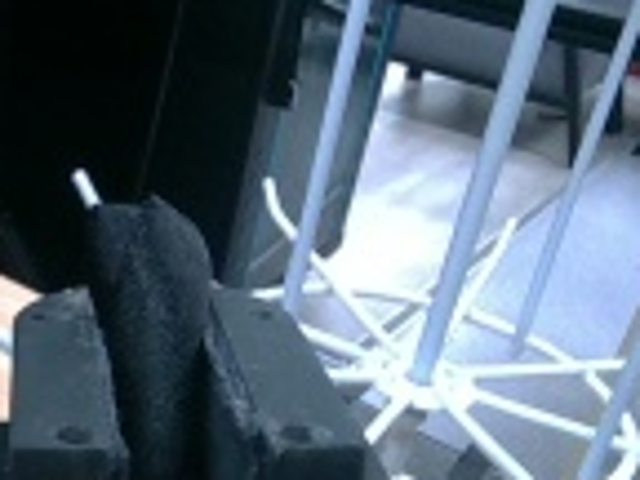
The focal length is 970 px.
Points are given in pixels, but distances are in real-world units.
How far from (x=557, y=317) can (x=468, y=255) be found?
7.009 feet

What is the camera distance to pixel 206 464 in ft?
0.292

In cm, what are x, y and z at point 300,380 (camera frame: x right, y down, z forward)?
(-0.2, 1.2, 8.8)

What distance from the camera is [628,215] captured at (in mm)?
2967

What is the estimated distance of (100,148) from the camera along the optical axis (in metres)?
1.495

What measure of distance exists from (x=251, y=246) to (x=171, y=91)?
0.356 meters

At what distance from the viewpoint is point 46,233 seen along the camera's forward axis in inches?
62.74

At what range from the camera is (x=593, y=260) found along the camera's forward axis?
264.3cm

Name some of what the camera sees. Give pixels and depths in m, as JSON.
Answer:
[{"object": "rack", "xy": [464, 215], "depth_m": 0.231}]

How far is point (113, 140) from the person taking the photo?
1.480 m

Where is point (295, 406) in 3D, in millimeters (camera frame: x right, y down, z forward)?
(-2, 14, 82)

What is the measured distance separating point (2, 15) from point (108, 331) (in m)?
1.457

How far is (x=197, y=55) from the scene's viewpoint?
4.678 feet

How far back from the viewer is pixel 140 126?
4.779ft
